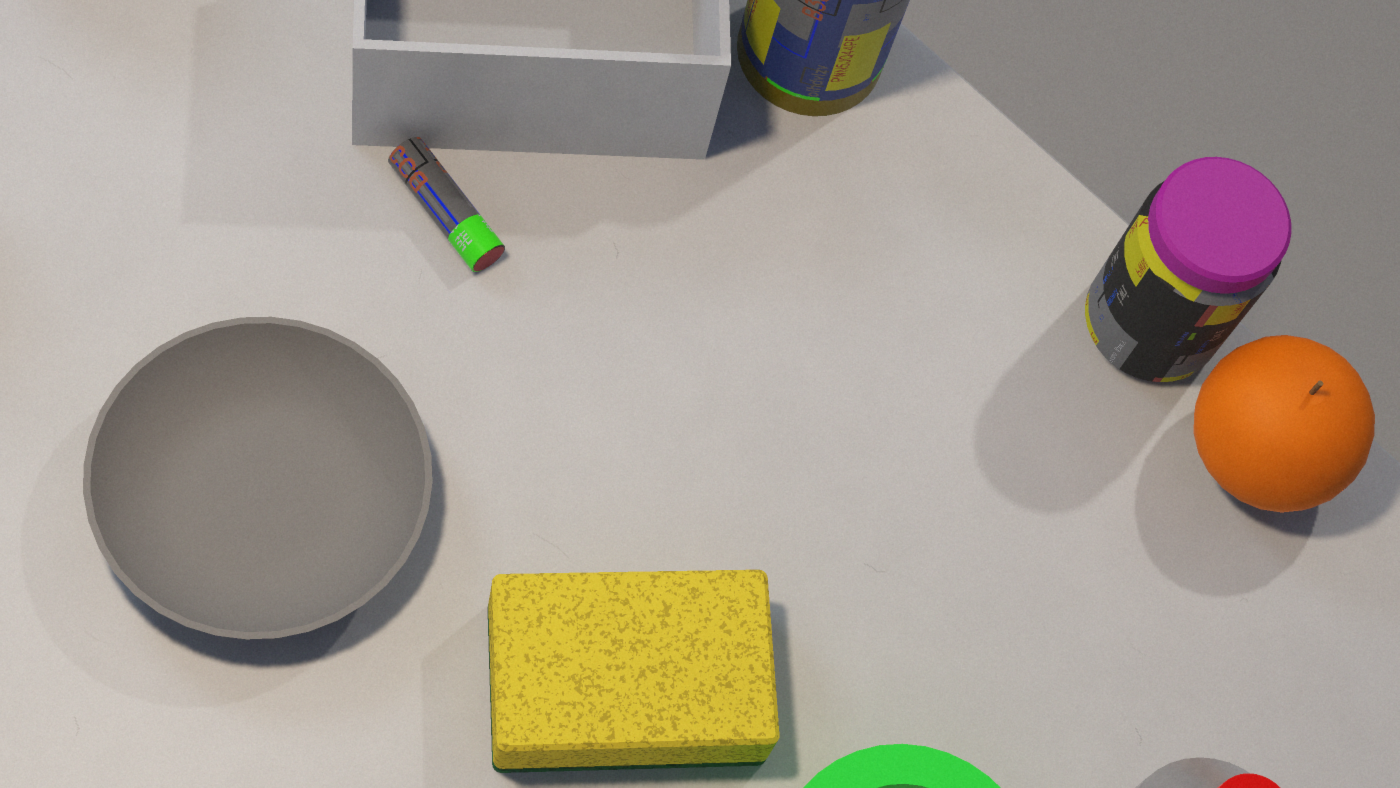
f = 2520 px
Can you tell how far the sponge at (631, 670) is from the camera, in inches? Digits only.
40.2
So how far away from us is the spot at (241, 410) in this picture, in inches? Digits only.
42.5
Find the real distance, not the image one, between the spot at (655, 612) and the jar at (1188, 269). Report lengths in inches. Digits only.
10.3
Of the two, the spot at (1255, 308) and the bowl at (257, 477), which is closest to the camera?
bowl at (257, 477)
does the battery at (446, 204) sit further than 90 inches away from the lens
No.
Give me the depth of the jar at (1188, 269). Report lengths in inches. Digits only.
41.3
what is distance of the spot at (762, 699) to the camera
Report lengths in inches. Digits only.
40.3
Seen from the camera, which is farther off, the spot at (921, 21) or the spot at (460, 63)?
spot at (921, 21)
